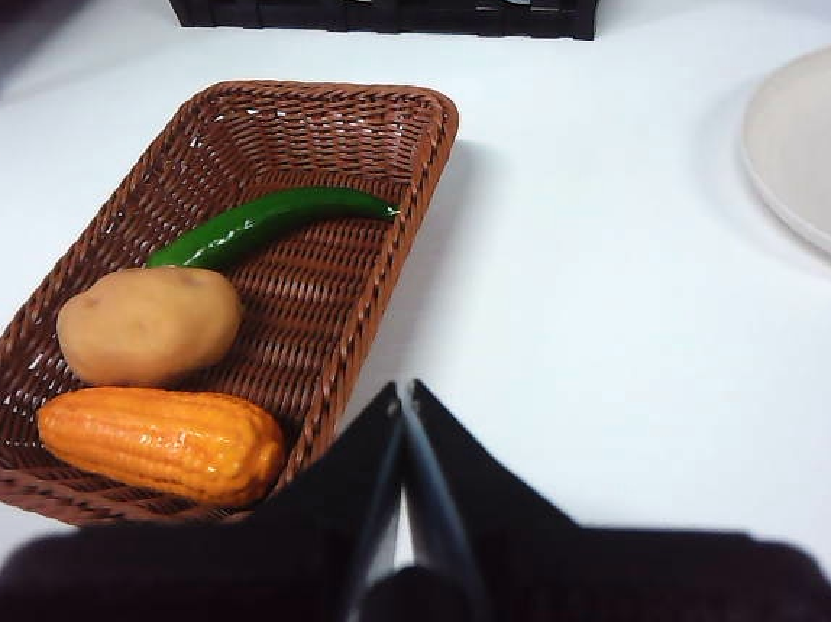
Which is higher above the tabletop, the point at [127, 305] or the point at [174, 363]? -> It's the point at [127, 305].
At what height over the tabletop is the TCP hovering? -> I'd estimate 19.2 cm.
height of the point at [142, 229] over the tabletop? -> It's 4.5 cm up.
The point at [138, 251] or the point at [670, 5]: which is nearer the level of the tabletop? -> It's the point at [670, 5].
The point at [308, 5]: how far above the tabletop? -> It's 2.3 cm up.
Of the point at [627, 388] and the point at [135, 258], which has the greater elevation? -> The point at [135, 258] is higher.
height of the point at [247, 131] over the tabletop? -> It's 3.9 cm up.
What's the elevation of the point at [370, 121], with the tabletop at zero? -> Its height is 5.1 cm.
